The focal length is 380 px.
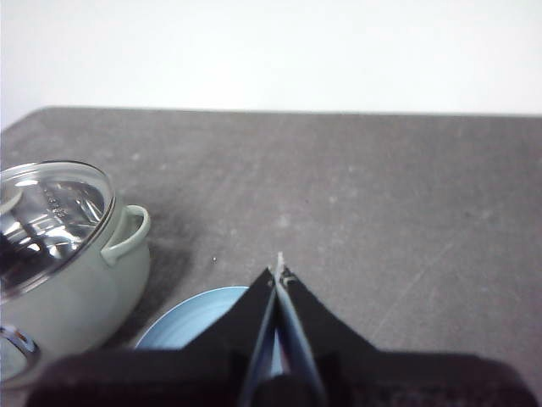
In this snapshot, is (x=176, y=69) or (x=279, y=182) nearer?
(x=279, y=182)

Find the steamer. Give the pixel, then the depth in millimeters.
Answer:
(67, 270), 356 millimeters

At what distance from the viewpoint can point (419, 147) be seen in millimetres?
666

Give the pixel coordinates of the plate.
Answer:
(190, 322)

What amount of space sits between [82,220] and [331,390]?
0.523 metres

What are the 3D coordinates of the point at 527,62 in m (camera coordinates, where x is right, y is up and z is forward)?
(0.423, 0.237, 0.648)

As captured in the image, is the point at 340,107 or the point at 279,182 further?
the point at 340,107

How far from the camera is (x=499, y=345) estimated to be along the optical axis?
384mm

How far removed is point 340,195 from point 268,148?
19.6cm

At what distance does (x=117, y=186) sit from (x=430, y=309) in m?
0.546

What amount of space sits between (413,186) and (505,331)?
0.252 m

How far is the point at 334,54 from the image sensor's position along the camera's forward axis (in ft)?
2.398

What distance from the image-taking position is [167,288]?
0.491 meters

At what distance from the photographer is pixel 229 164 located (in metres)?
0.698

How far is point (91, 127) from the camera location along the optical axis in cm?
87.9

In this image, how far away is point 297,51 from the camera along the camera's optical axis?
0.745 m

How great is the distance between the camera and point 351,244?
1.681ft

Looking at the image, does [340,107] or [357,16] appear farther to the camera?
[340,107]

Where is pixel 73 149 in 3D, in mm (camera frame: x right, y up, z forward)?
(-429, 110, 804)
